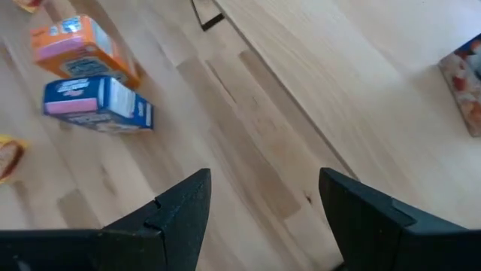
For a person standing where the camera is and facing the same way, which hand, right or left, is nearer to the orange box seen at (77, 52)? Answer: Left.
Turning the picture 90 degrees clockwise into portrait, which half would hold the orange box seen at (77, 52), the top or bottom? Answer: Top.
